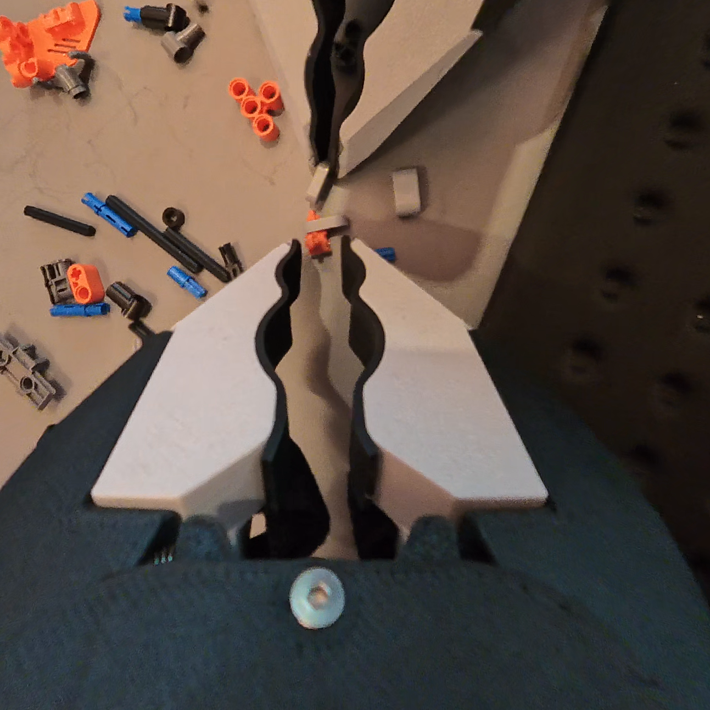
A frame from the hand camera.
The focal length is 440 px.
[request] What's the depth of the spot at (347, 523) in this frame (inches)? Number only.
[reply] 6.7
[request] Report the depth value at the spot at (575, 267). Use inches. Number only.
[reply] 5.0
[request] Guess how far the spot at (9, 47) is from the lens. Use inches. Number only.
[reply] 5.5
[request] Compare the depth of the spot at (399, 195) and the spot at (76, 636); which is closer to the camera?
[reply] spot at (76, 636)
[request] What's the depth to the spot at (364, 666) (inches)? Number only.
[reply] 2.0
[request] At what distance from the camera does the spot at (125, 501) appear (inches)? Number only.
[reply] 2.5
